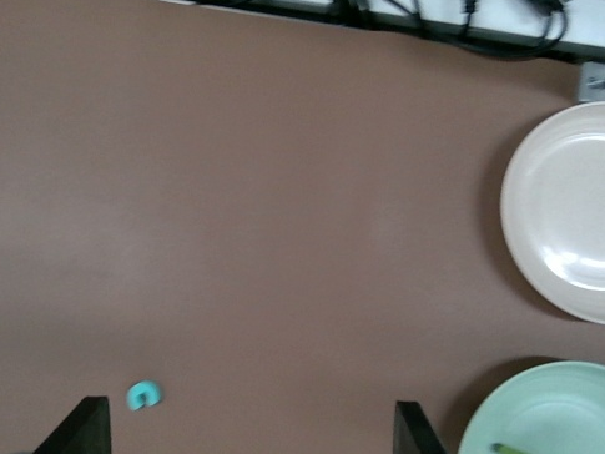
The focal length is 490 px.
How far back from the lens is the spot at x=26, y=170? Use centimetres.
44.1 cm.
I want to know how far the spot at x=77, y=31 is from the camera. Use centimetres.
46.0 cm.
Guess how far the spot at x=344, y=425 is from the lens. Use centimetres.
42.0 cm.
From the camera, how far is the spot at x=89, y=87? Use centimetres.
45.3 cm.
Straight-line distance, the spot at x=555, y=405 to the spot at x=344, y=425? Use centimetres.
18.5 cm.
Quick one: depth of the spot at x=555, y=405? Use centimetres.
42.4 cm.
